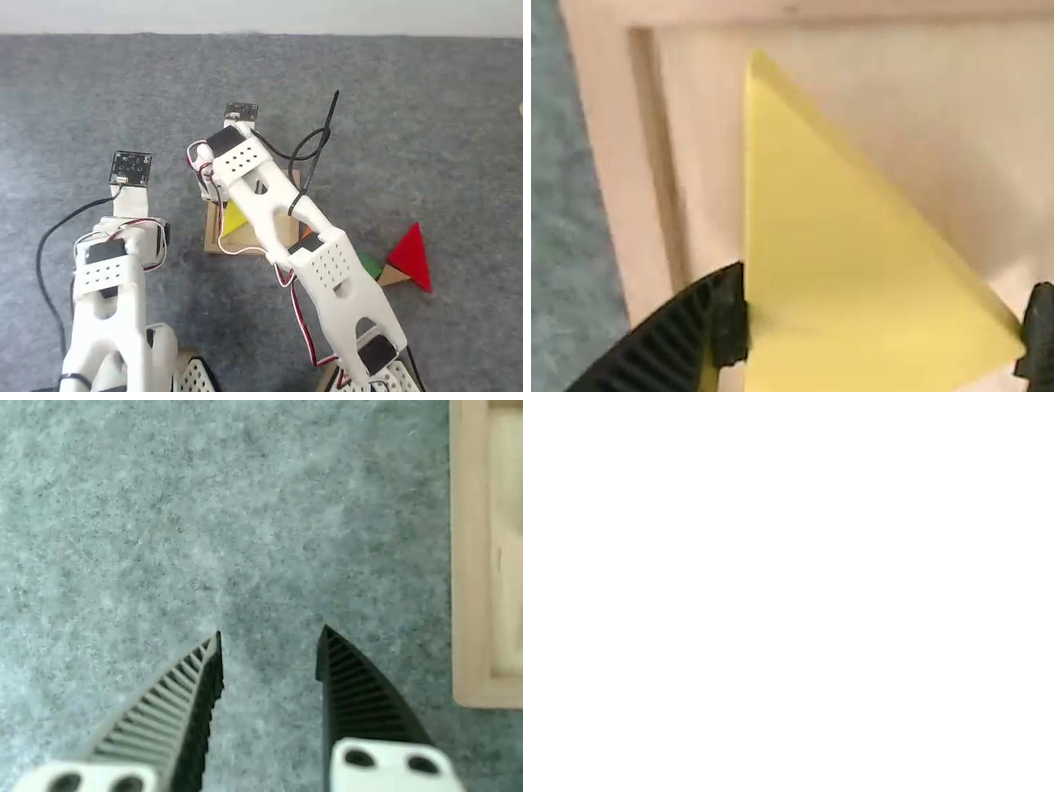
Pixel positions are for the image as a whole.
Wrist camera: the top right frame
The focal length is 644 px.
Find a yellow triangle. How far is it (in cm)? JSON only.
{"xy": [831, 302], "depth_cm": 11.0}
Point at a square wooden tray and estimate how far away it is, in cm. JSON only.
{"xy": [602, 127], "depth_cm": 11.1}
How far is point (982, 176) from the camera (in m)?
0.121
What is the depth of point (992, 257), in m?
0.128
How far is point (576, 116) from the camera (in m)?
0.121
